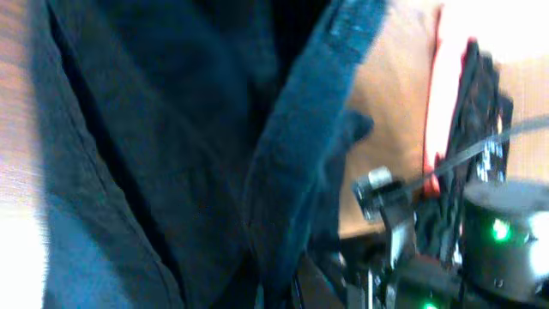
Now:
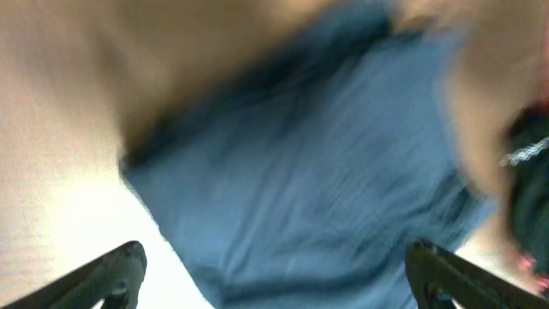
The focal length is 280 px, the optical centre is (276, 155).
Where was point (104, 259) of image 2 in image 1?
on the gripper
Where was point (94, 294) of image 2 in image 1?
on the gripper
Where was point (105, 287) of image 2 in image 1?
on the gripper
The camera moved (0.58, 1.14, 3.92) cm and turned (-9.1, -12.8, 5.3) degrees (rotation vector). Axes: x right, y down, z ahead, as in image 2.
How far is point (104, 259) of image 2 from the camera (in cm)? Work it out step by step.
Same point in image 1: it moves with the camera, so can't triangulate
Depth by eye: about 7.5 cm
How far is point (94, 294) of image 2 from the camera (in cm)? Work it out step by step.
Same point in image 1: it moves with the camera, so can't triangulate
Depth by eye: about 6.9 cm
